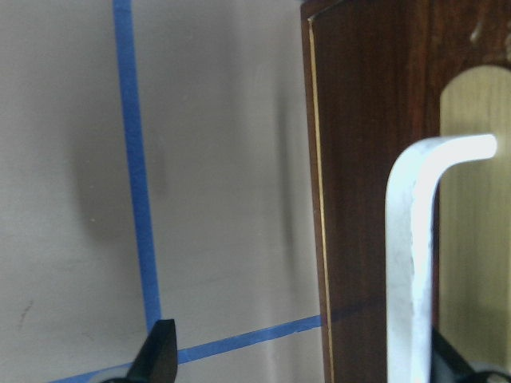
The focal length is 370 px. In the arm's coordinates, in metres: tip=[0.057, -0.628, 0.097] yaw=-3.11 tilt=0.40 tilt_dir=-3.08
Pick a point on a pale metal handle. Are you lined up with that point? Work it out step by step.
Pale metal handle: pixel (411, 262)
Spot straight below the gripper: (219, 264)
Gap right in the image ≈ 0.023 m
Gap up in the image ≈ 0.037 m
Image right, in the arm's axes = (cos(yaw), sin(yaw)) = (cos(-3.11), sin(-3.11)) = (-1.000, -0.032)
Image up, in the arm's axes = (-sin(yaw), cos(yaw)) = (0.032, -1.000)
Move = gap right × image right + gap up × image up = 0.023 × (-1.000, -0.032) + 0.037 × (0.032, -1.000) = (-0.022, -0.038) m
New position = tip + move = (0.057, -0.628) + (-0.022, -0.038) = (0.035, -0.666) m
Distance to move = √((-0.022)² + (-0.038)²) = 0.044 m
Lined up (within 0.02 m)? 0.044 ≥ 0.02, so no
